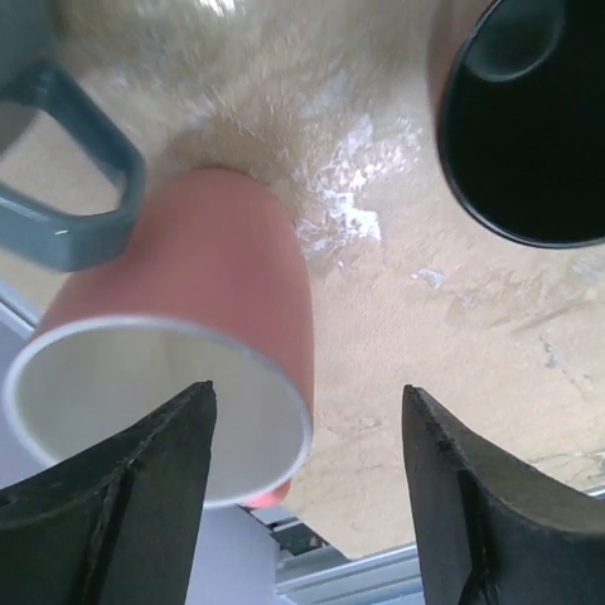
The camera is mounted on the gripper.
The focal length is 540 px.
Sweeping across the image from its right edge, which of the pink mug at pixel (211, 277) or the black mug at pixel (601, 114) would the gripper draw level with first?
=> the black mug
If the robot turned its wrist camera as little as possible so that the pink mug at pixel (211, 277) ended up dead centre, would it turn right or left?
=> left
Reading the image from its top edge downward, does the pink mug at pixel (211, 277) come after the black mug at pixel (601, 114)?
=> yes
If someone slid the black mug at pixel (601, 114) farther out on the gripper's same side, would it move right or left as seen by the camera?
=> right
